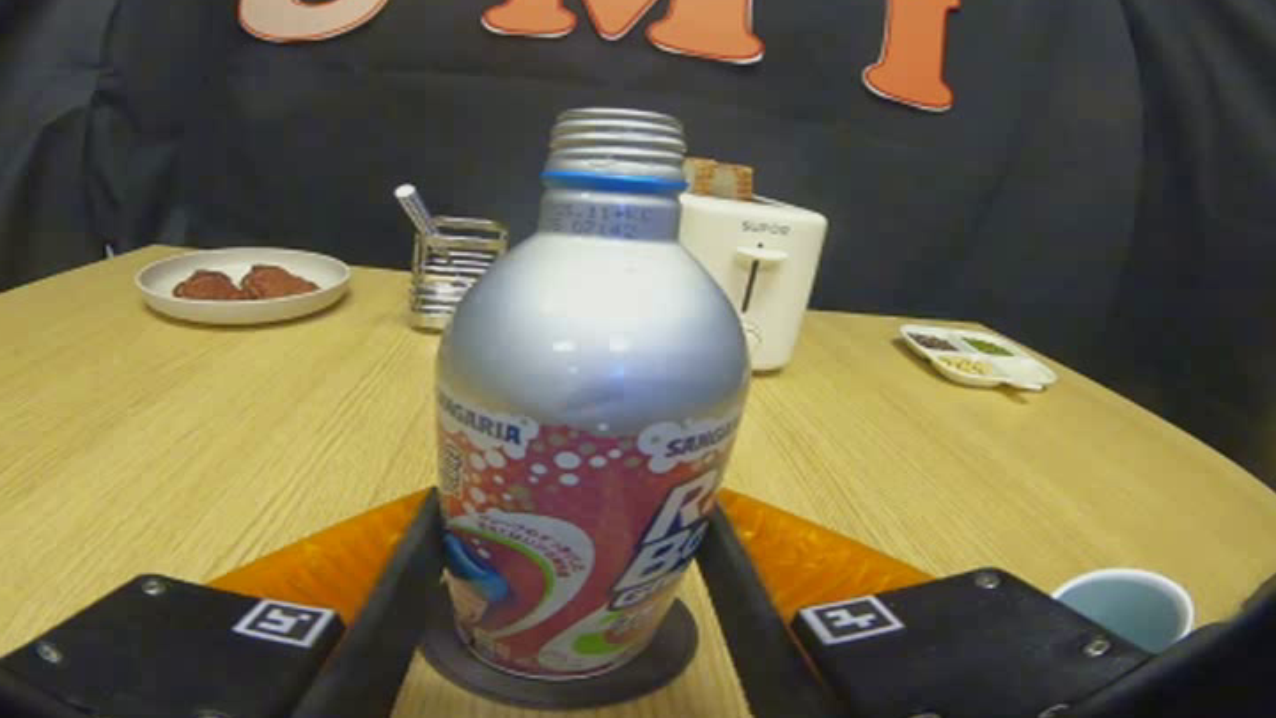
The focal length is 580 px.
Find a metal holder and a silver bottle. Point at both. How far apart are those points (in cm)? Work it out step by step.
Metal holder: pixel (456, 254), depth ~ 45.9 cm
Silver bottle: pixel (589, 357), depth ~ 9.5 cm
Gap across the image ~ 9.8 cm
Depth gap = 45.9 - 9.5 = 36.4 cm
Distance = sqrt(gap across the image**2 + depth gap**2) = sqrt(9.8**2 + 36.4**2) = 37.7 cm
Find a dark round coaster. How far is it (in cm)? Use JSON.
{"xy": [559, 697], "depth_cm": 12.7}
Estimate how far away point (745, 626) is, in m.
0.087
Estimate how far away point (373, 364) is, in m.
0.385
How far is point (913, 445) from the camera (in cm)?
32.6
